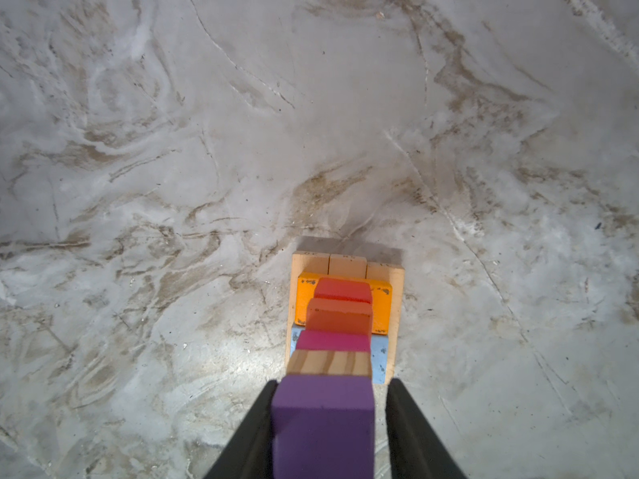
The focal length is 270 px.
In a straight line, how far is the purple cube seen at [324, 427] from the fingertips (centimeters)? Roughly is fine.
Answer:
2
